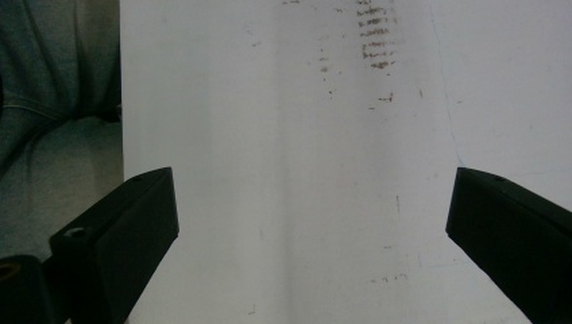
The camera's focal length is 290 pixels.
Depth comparison of point (410, 61) and point (486, 226): the farther is point (410, 61).
Between point (433, 205) and point (553, 255), the one that comes first in depth is point (553, 255).
The scene depth at point (337, 220) is 25.8cm.
Along the camera's viewing axis, point (177, 254) is 24.6cm out.
